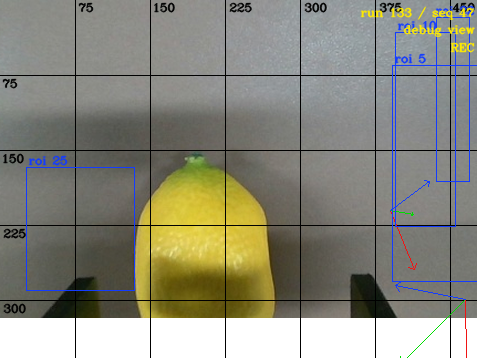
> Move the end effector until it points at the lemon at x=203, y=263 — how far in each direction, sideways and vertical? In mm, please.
left by 9 millimetres, up by 6 millimetres
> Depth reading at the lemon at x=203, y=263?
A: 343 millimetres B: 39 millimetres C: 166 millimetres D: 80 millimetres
C
